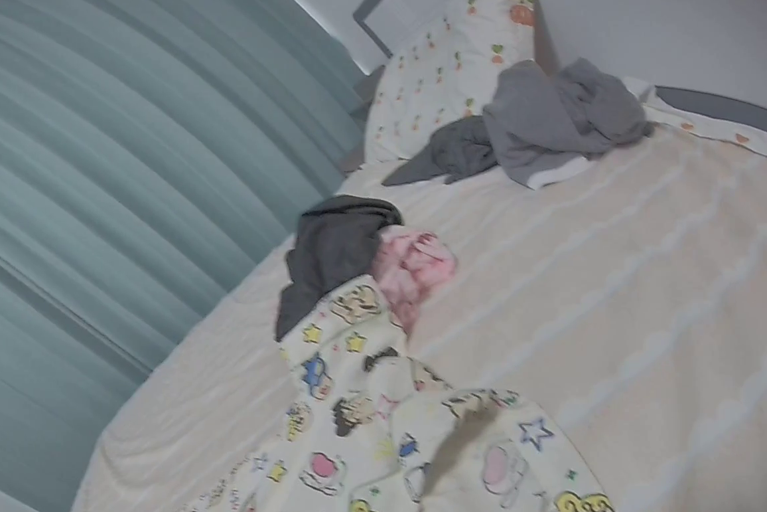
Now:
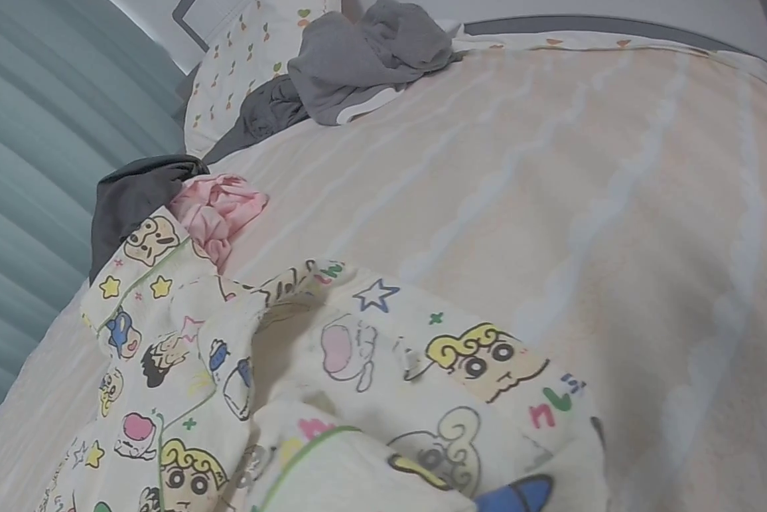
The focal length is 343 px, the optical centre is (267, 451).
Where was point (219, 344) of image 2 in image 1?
[410, 439]
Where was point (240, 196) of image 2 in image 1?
[431, 258]
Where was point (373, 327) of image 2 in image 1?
[526, 461]
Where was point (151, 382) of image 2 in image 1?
[339, 431]
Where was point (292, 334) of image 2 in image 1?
[464, 439]
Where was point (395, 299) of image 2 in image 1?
[547, 443]
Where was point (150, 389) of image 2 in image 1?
[337, 437]
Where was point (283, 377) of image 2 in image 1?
[449, 473]
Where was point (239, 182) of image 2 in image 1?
[431, 239]
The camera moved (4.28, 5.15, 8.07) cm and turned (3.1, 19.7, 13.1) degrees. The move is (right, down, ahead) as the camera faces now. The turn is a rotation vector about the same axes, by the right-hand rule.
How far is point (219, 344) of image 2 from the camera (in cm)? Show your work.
In image 1: (410, 439)
Lens distortion: small
Without the rotation = (410, 439) rotated by (-3.1, -19.7, -13.1) degrees = (282, 441)
Shift in y = 441 - 344 = 97 px
Pixels from centre = 441 - 451 = -10 px
Depth = (focal length * move down - pixels from centre * move ahead) / shift = (343 * 5.15 - (-10) * 8.07) / 97 = (1766.45 - (-80.7)) / 97 = 1847.15 / 97 = 19.0 cm
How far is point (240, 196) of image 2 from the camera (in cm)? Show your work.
In image 1: (431, 258)
Lens distortion: too large to triangulate
Depth: about 34.8 cm
